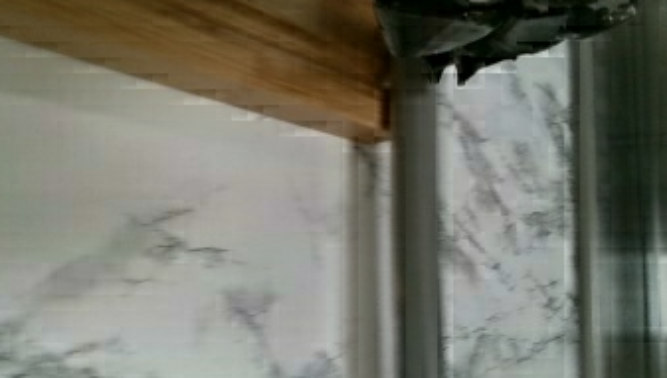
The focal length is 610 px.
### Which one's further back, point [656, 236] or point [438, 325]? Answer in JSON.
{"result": "point [656, 236]"}

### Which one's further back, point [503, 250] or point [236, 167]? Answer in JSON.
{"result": "point [503, 250]"}

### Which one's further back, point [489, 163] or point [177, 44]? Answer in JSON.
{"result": "point [489, 163]"}

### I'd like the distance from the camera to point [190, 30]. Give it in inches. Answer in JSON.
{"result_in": 6.5}

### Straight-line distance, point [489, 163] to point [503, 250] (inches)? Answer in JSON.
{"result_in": 1.7}

